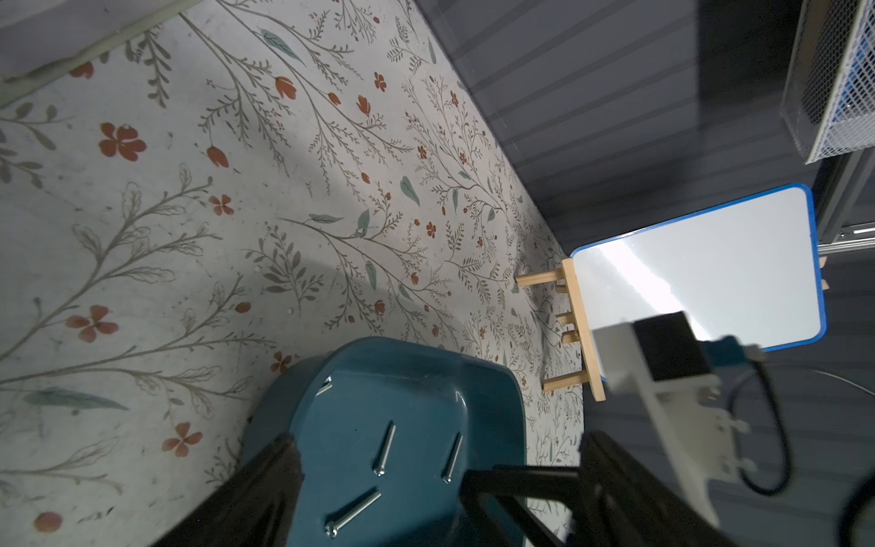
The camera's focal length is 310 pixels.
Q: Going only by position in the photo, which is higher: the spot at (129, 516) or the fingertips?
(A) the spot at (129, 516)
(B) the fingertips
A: B
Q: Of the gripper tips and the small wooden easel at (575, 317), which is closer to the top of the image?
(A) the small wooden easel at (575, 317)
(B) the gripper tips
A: A
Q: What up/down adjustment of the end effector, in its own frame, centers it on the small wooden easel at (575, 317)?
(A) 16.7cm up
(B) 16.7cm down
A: B
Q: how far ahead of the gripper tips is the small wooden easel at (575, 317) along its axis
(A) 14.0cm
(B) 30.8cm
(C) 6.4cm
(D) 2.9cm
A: B
